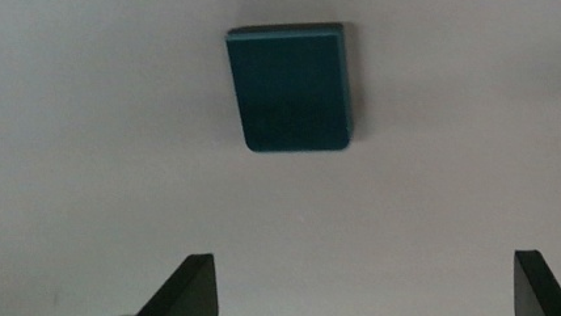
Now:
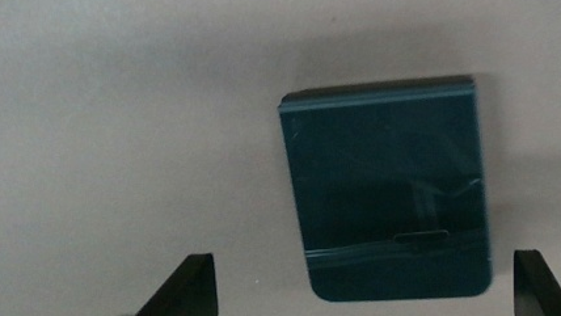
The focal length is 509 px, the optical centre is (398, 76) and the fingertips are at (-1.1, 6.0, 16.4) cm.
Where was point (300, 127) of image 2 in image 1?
[244, 53]
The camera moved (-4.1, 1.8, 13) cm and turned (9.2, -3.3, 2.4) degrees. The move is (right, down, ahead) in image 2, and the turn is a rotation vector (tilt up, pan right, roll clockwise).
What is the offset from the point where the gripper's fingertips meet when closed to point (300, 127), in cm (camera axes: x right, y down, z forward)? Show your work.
Same point in image 1: (244, 53)
Lens distortion: small, but the parallax is too slight for a reliable depth
Depth ~ 18.0 cm
Right of the camera = (x - centre x) * depth / focal length = (300 - 398) * 18.0 / 509 = -3.5 cm
Down from the camera = (y - centre y) * depth / focal length = (127 - 76) * 18.0 / 509 = 1.8 cm
Offset = (right, down, depth) - fingertips = (-3.5, 1.8, 18.0) - (-1.1, 6.0, 16.4) = (-2.4, -4.2, 1.6) cm
Between the fingers? no
